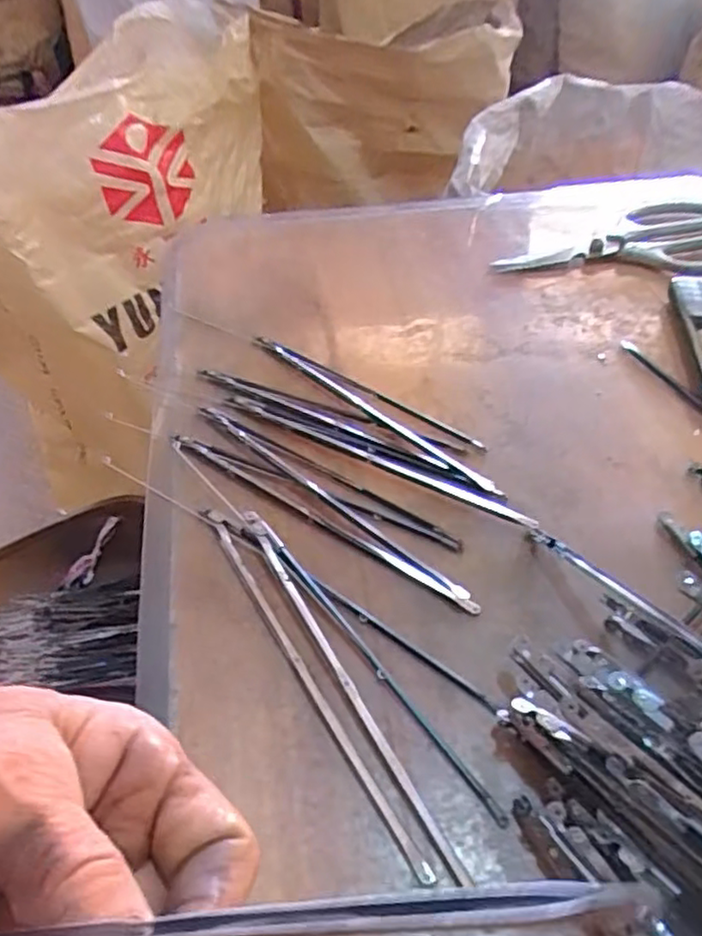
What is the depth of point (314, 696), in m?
0.273
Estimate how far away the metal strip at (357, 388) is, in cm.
39.3
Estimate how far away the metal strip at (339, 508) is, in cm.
33.9
